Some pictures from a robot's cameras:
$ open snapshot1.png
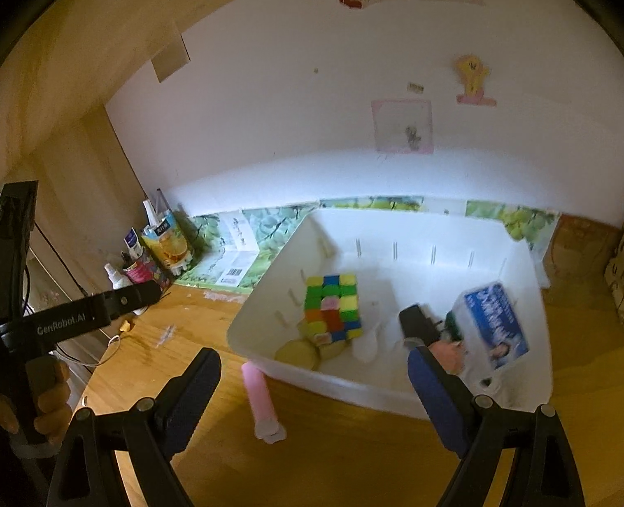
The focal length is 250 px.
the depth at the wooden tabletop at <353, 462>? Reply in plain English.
18.3 cm from the camera.
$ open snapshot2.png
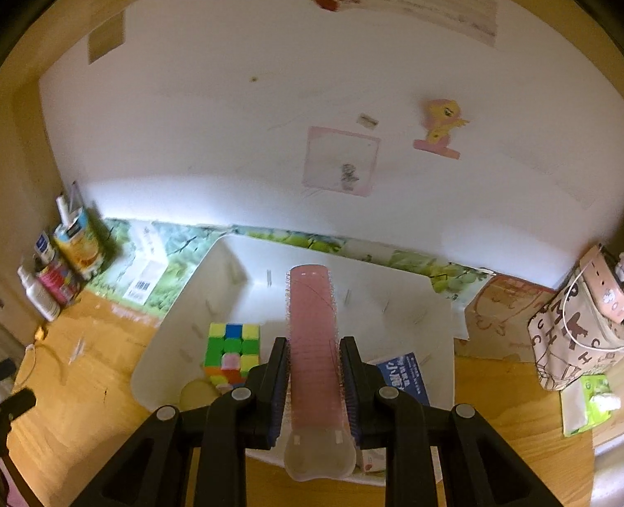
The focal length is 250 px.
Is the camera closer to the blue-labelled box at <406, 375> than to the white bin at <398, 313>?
yes
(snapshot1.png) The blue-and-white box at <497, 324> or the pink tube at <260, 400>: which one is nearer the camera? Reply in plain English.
The blue-and-white box is closer to the camera.
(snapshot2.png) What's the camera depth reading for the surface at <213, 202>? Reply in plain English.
31.2 cm from the camera.
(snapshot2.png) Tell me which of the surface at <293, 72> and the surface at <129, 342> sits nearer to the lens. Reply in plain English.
Going with the surface at <293, 72>.
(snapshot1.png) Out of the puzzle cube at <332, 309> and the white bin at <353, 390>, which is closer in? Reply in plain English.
It's the white bin.
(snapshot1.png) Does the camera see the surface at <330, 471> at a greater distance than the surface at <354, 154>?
no
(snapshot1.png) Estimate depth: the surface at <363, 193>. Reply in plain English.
34.7 cm from the camera.
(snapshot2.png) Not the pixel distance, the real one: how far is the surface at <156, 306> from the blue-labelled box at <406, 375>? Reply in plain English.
Close to 37.1 cm.
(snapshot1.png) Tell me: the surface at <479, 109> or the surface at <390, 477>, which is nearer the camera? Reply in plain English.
The surface at <390, 477>, I think.
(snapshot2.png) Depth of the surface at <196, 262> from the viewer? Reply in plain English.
39.8 cm.
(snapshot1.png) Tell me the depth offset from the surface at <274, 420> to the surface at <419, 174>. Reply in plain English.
Around 8.1 cm deeper.
